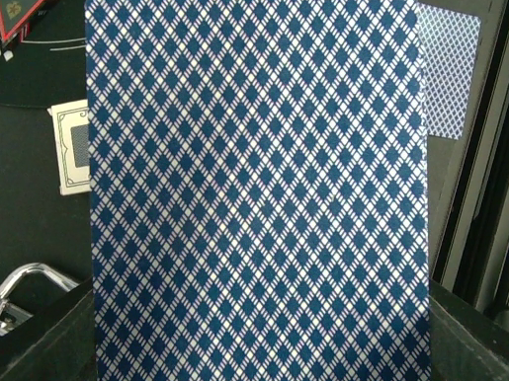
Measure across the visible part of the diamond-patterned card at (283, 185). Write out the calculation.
Physical size ≈ 6.0 cm
Endpoints: (92, 190), (426, 182)
Apparent size = √((426 − 92)² + (190 − 182)²) = 334 px
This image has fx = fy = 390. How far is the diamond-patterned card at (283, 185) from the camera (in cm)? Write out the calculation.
Depth = focal length × physical size ÷ apparent size = 390 × 6.0 ÷ 334 = 7.0 cm
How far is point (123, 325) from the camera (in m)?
0.070
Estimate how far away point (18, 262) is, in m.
0.289
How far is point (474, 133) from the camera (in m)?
0.275
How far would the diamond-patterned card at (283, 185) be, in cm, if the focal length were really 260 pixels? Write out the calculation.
Depth = focal length × physical size ÷ apparent size = 260 × 6.0 ÷ 334 = 4.7 cm
